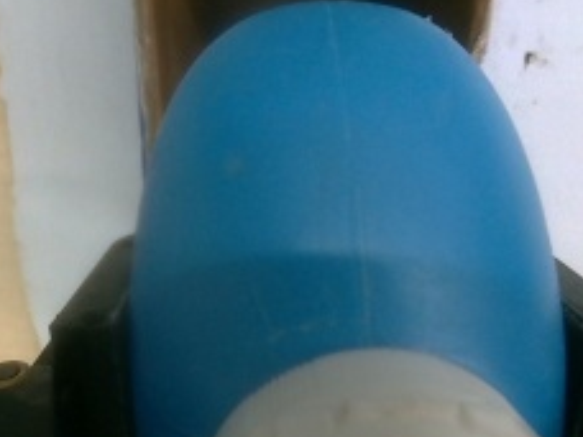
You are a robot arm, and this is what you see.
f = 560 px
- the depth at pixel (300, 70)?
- 83 millimetres
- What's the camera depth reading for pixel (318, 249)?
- 70 millimetres
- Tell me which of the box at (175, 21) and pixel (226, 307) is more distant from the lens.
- The box at (175, 21)
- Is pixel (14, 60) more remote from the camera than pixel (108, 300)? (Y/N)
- Y
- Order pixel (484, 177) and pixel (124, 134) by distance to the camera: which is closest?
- Pixel (484, 177)
